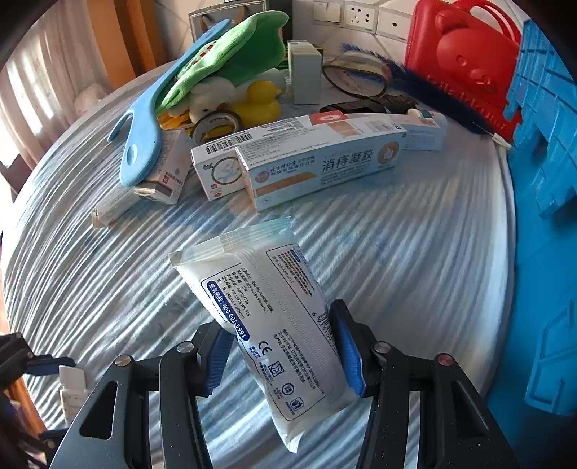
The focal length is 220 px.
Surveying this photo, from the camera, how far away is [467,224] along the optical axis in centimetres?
15.3

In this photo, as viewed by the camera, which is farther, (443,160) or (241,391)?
(443,160)

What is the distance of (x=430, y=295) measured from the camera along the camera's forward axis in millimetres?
127

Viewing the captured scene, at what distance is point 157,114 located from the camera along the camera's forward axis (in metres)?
0.167

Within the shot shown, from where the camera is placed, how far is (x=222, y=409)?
3.91 inches

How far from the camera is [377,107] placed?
0.661 ft

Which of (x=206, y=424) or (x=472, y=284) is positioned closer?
(x=206, y=424)

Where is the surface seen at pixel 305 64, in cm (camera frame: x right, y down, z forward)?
(2.5, -21.6, 20.0)

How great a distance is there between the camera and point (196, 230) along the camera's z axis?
0.159 m

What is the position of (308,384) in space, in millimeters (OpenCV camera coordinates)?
(11, 62, 86)

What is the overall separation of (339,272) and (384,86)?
0.876 ft

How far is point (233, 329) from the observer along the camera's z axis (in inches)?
3.47

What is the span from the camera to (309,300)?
10.3 centimetres

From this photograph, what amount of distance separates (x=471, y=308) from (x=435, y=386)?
11.0 cm

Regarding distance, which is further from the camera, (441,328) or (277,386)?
(441,328)

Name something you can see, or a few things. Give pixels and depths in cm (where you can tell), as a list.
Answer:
- white packet [267, 318]: 9.2 cm
- blue crate [541, 216]

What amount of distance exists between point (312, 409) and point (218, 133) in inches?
9.40

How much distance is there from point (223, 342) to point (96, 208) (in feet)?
0.607
